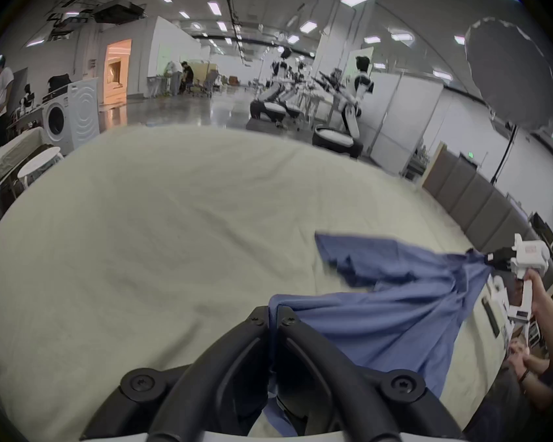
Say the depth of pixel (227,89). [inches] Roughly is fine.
229 inches
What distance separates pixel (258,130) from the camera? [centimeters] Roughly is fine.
279 centimeters
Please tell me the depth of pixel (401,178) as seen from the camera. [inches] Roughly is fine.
41 inches
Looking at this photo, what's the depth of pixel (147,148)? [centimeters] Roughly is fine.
49 centimeters
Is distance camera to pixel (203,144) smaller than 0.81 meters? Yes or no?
Yes
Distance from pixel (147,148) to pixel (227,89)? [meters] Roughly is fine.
7.29 meters
